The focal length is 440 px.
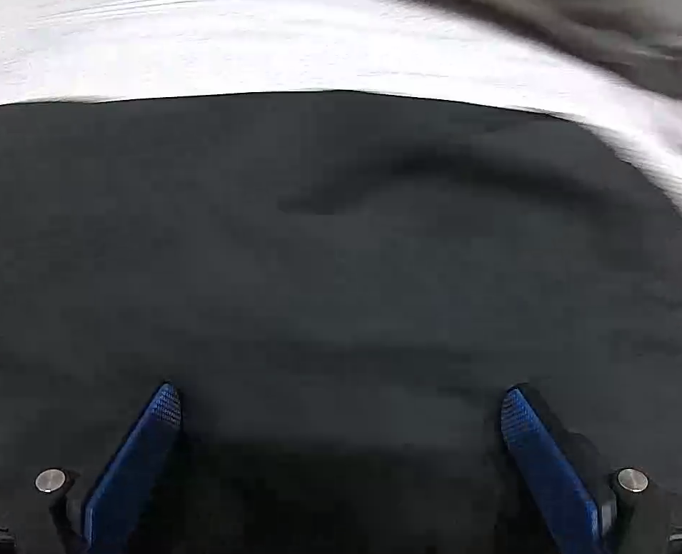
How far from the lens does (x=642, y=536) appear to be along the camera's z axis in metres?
0.054

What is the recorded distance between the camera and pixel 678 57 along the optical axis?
11.33 inches

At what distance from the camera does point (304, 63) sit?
29.2 centimetres

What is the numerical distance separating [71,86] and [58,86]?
0.016m

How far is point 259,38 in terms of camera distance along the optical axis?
0.314m

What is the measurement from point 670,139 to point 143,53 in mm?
455

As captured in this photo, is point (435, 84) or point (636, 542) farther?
point (435, 84)

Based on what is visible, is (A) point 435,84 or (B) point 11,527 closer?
(B) point 11,527

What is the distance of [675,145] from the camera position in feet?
0.978

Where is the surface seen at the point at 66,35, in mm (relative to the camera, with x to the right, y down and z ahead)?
(-266, -233, 320)

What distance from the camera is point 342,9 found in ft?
1.182

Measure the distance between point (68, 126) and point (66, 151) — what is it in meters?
0.023

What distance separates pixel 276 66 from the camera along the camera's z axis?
287 millimetres

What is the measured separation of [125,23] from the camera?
0.328 meters

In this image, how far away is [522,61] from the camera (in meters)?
0.337

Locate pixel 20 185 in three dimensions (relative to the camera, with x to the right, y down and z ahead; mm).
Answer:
(-158, -44, 173)

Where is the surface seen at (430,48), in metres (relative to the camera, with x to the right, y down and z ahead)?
(0.075, -0.189, 0.327)

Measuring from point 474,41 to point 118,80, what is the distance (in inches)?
11.93

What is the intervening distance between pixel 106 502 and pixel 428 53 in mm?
357

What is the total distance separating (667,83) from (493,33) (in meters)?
0.184
